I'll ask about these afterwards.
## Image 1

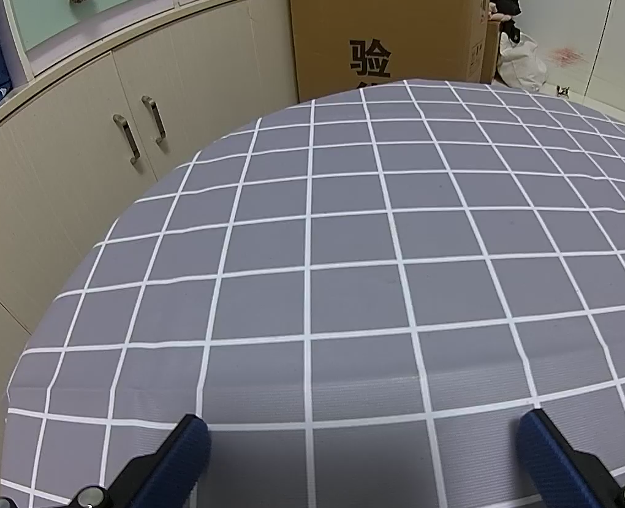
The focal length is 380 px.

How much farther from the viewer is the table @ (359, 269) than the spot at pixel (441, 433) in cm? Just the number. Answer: 5
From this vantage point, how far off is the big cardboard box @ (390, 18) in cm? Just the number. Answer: 73
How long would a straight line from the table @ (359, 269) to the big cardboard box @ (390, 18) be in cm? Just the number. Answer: 81
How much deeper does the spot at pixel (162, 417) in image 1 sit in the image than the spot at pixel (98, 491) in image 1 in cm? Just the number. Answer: 5
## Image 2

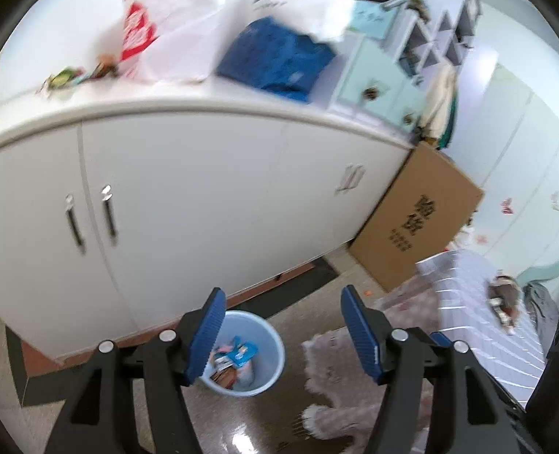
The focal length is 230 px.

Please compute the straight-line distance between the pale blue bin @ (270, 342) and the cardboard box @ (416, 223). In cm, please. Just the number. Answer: 95
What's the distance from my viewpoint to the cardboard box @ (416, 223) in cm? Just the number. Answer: 104
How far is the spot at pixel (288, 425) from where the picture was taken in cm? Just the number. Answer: 57
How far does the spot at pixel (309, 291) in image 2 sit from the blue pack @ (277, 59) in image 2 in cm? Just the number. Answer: 98
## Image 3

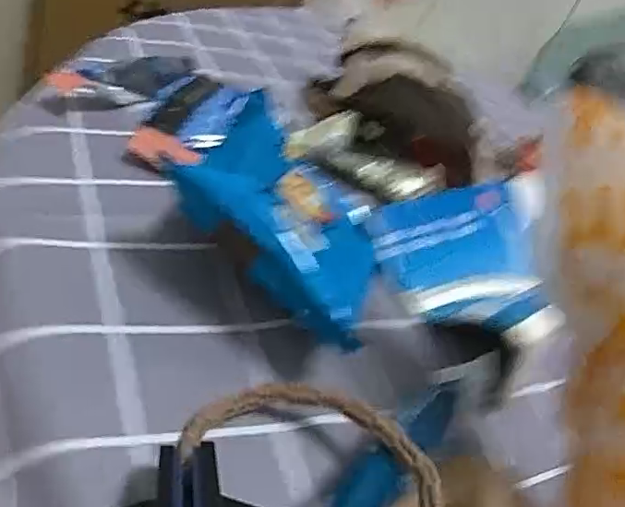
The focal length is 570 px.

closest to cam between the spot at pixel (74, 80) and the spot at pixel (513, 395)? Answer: spot at pixel (513, 395)
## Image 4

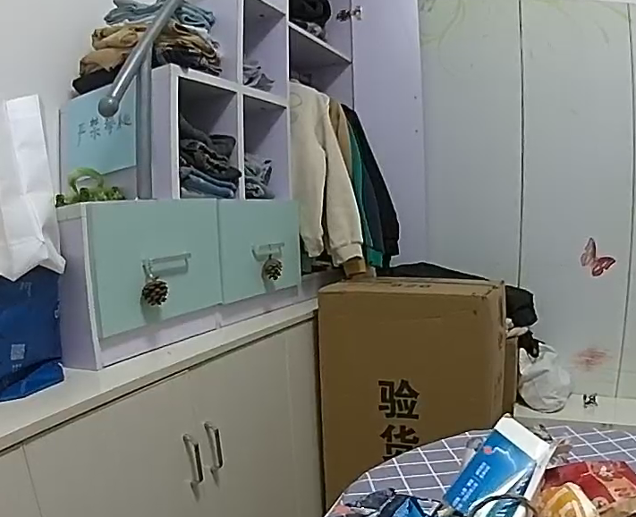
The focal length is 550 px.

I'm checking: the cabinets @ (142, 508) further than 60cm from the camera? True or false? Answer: True
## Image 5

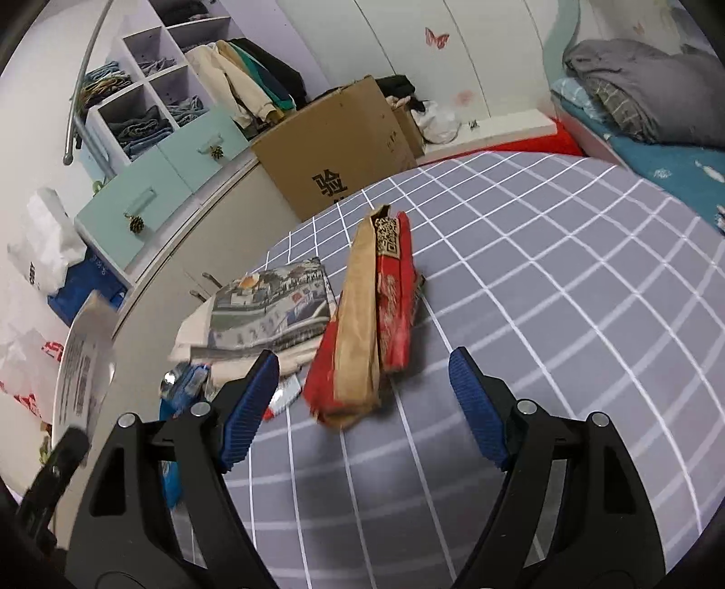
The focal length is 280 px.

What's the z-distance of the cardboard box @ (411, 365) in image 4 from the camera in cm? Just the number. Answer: 132
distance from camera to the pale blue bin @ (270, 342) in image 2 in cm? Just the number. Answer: 58
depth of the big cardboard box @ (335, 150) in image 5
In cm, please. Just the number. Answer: 85
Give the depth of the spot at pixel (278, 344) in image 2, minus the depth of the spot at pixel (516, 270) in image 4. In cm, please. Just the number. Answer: -132
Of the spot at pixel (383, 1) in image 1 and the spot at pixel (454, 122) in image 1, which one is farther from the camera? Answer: spot at pixel (383, 1) in image 1
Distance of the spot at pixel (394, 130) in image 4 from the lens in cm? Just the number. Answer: 195
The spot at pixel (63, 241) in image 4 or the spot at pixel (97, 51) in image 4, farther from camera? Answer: spot at pixel (97, 51) in image 4
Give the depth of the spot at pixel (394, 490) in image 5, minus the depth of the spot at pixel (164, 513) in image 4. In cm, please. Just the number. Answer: -76
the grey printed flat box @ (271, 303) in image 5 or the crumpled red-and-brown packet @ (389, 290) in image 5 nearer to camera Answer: crumpled red-and-brown packet
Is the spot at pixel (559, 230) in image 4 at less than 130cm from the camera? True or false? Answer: False
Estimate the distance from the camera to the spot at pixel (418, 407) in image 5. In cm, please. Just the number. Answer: 14
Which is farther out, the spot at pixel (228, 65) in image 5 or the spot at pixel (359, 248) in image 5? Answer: spot at pixel (228, 65) in image 5
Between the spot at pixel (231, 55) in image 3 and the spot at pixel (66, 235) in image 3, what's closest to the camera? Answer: spot at pixel (66, 235) in image 3
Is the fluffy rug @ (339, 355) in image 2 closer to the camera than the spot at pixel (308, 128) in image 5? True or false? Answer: True
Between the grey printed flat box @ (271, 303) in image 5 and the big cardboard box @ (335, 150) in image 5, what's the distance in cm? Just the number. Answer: 77
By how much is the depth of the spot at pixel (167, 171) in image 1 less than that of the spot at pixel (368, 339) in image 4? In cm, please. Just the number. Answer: 64
